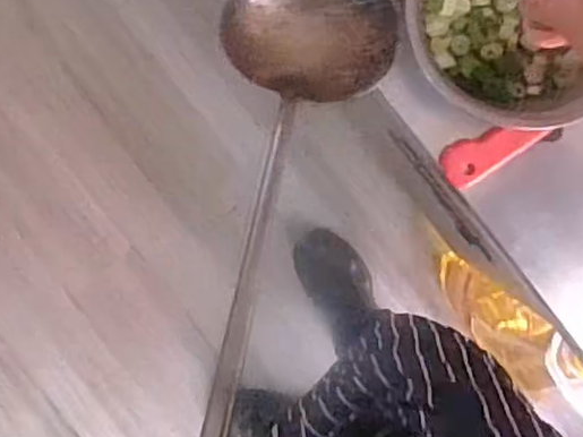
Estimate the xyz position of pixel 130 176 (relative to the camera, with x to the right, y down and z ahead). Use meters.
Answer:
(-0.346, -0.091, 1.446)

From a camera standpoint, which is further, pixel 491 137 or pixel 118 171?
pixel 118 171

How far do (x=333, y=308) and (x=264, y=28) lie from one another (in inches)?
36.90

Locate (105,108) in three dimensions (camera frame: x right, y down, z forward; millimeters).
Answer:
(-403, -237, 1449)

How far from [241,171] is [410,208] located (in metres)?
0.349

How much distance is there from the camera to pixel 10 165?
145.3 centimetres

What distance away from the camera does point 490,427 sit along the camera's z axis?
0.614m

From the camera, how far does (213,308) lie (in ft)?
4.828

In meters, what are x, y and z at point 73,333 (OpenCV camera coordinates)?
(-0.481, 0.249, 1.492)

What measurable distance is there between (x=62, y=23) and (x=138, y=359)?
744mm

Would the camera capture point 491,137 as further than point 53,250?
No

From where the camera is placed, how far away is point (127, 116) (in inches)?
57.12

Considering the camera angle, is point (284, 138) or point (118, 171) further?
point (118, 171)

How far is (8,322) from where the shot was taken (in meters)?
1.489

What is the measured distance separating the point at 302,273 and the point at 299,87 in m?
0.913

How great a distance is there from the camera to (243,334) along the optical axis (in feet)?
1.603

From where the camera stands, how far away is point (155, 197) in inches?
56.70

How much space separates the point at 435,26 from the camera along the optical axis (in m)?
0.608

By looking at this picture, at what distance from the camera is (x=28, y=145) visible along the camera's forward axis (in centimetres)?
144.7

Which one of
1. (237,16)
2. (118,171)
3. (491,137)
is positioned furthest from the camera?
(118,171)

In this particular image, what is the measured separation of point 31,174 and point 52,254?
178 millimetres

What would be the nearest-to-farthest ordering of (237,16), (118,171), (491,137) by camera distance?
(237,16)
(491,137)
(118,171)

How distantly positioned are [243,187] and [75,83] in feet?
1.409
